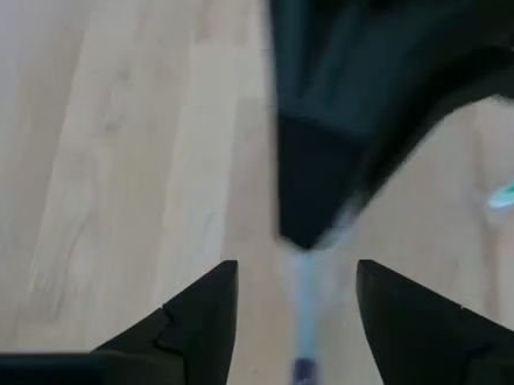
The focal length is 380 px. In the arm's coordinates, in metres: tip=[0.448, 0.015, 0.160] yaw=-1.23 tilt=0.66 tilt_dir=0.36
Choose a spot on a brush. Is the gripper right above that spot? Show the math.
Brush: at (302, 308)
Spot straight below the gripper: (281, 305)
Gap right in the image ≈ 0.015 m
Gap up in the image ≈ -0.002 m
Image right, in the arm's axes = (cos(yaw), sin(yaw)) = (cos(-1.23), sin(-1.23)) = (0.334, -0.942)
Image up, in the arm's axes = (-sin(yaw), cos(yaw)) = (0.942, 0.334)
Move = gap right × image right + gap up × image up = 0.015 × (0.334, -0.942) + (-0.002) × (0.942, 0.334) = (0.003, -0.015) m
Target = tip + move = (0.448, 0.015) + (0.003, -0.015) = (0.451, 0.000) m
Length of the move = √(0.003² + (-0.015)²) = 0.015 m
Lined up (within 0.02 m)? 0.015 < 0.02, so yes
